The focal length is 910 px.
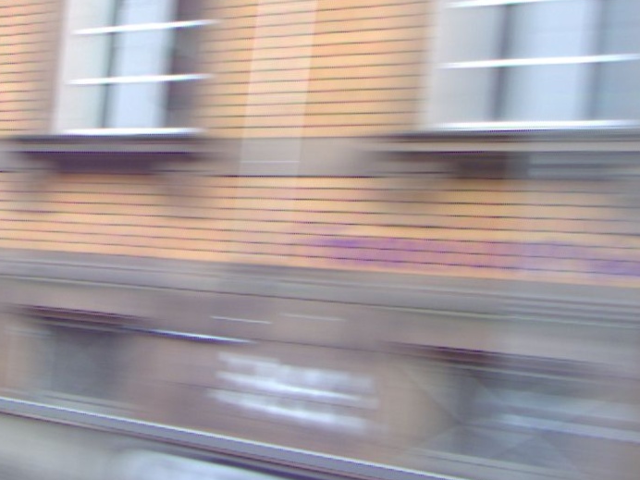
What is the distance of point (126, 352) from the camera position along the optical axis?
6500 mm

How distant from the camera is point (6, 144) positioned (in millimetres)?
6955

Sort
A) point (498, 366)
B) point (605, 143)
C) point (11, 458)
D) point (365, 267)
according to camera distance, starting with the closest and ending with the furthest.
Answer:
1. point (605, 143)
2. point (11, 458)
3. point (498, 366)
4. point (365, 267)

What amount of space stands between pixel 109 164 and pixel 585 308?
463cm

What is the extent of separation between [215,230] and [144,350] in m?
0.96

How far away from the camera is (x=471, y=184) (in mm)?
5941

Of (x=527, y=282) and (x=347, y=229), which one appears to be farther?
(x=347, y=229)

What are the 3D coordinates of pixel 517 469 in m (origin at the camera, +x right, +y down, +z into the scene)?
(1.17, 1.32, 5.55)

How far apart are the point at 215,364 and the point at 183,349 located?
273mm

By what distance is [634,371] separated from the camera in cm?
518

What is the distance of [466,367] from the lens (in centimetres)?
577

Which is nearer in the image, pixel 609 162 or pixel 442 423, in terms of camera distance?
pixel 609 162

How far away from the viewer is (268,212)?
6.34m

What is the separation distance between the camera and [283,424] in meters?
5.84

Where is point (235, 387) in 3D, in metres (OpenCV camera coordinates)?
(-0.56, 0.94, 6.01)

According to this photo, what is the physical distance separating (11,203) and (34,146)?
57 cm

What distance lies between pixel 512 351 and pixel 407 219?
110 cm

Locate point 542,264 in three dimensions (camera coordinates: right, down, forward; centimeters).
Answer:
(130, 15, 572)

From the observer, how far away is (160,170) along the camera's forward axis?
6.67m

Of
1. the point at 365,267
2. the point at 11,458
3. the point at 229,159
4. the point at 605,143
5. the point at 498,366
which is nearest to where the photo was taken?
the point at 605,143

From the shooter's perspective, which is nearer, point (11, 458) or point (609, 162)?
point (609, 162)

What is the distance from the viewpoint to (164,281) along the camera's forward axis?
6.40m

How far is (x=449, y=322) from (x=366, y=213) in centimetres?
99
